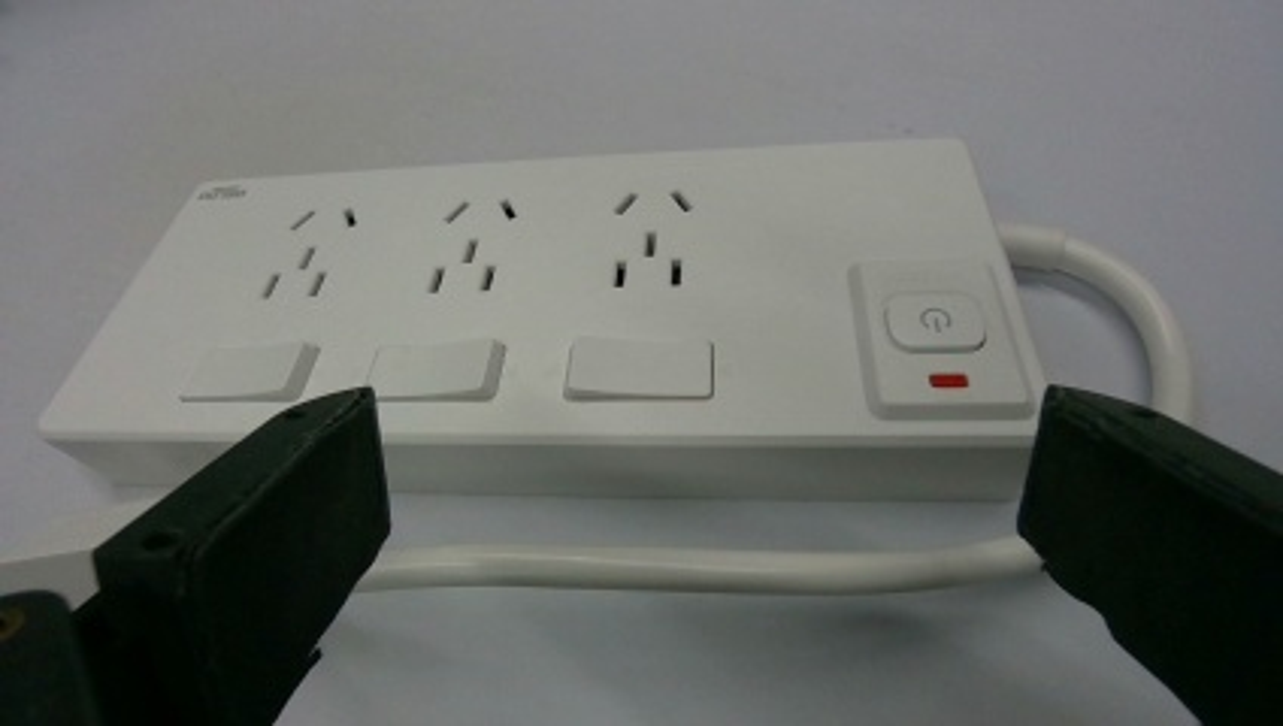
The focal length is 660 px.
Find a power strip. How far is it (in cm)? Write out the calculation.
Pixel: (576, 304)
Edges: (115, 308), (1022, 321)
Apparent size = sqrt((1022 - 115)^2 + (321 - 308)^2) = 907 px
Real size: about 20.9 cm
Depth = focal length * real size / apparent size = 660 * 20.9 / 907 = 15.2 cm
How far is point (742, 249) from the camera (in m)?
0.148
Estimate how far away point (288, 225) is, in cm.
17.3
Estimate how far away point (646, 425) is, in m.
0.126
